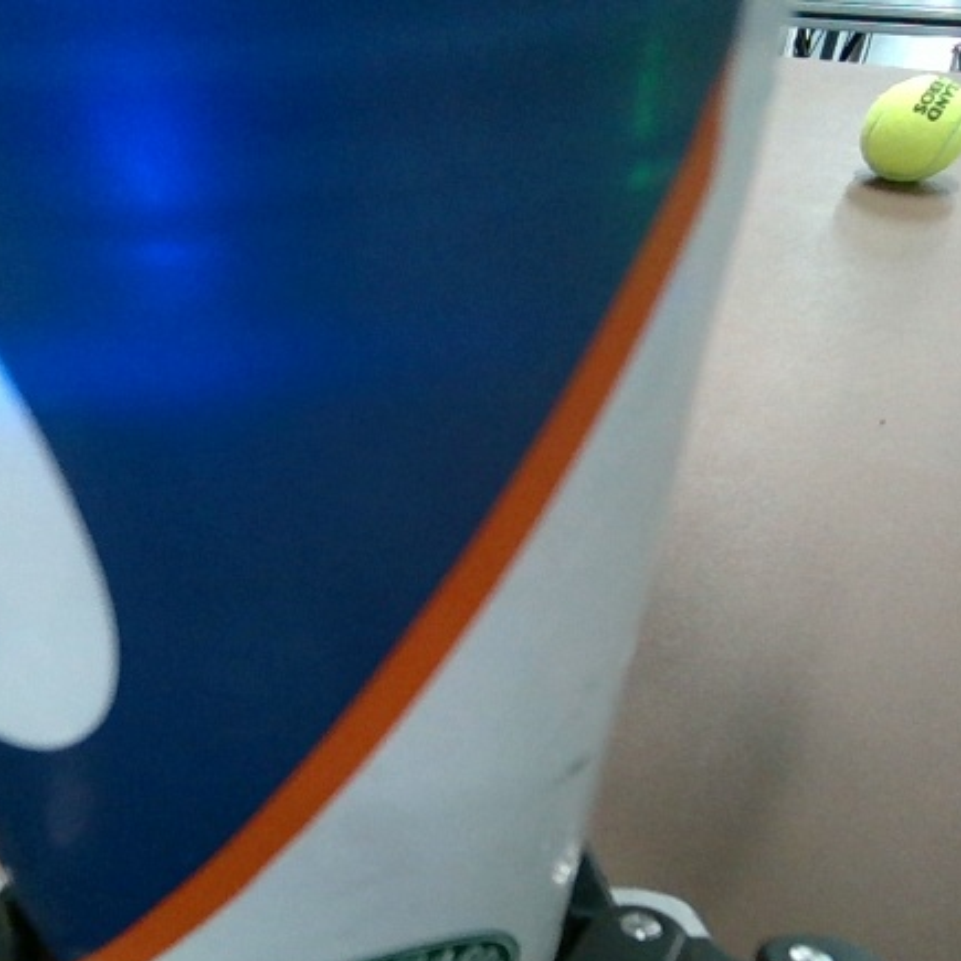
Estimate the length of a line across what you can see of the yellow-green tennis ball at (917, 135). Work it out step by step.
True size ≈ 6.9 cm
Opposite edges: (917, 78), (917, 180)
Size in pixels = 180 - 78 = 102 px
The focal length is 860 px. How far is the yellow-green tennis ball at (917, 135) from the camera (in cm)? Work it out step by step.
Depth = focal length · true size / size in pixels = 860 · 6.9 / 102 = 58.2 cm
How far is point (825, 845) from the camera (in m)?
0.225
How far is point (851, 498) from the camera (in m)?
0.340
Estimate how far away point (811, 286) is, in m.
0.495
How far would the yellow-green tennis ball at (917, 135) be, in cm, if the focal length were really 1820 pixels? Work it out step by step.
Depth = focal length · true size / size in pixels = 1820 · 6.9 / 102 = 123.1 cm
